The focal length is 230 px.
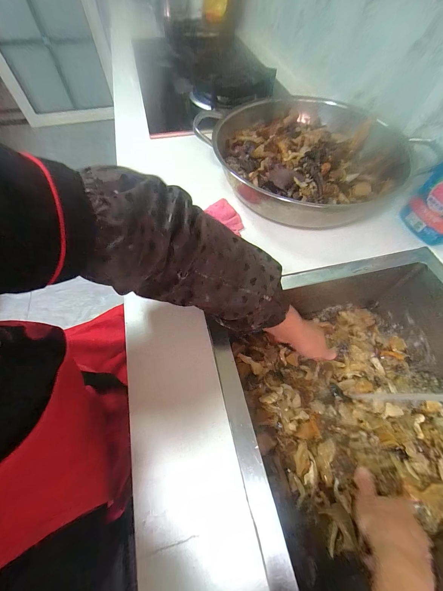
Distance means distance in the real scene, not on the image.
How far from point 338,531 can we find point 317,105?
0.751m

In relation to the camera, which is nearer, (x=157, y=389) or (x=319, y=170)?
(x=157, y=389)

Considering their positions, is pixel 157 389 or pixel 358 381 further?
pixel 358 381

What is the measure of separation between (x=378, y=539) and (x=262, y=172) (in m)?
0.503

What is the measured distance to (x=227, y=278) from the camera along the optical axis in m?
0.245

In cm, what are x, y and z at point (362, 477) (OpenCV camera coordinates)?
(20.3, 26.1, 33.5)

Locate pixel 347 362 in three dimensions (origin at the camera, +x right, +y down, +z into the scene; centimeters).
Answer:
(24.8, 13.1, 46.1)

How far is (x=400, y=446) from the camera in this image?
382 millimetres

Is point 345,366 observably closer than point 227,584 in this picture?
No

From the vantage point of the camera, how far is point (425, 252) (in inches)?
16.04

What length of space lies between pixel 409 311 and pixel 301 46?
933 millimetres

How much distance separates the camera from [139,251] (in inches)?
7.66

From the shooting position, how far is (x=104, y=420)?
14.50 inches

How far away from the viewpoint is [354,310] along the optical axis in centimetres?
49.0

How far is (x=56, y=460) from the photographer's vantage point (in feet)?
0.696

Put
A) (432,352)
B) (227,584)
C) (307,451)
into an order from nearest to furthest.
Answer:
(227,584) < (307,451) < (432,352)

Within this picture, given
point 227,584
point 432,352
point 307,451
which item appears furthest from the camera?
point 432,352

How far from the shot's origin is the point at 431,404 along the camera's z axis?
40.1 centimetres

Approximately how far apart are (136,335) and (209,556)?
0.238 meters

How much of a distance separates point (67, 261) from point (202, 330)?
0.617 feet

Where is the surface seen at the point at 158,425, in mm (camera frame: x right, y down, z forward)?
(-72, 149, 268)

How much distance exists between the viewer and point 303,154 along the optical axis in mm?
437

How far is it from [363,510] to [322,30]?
1.075 meters
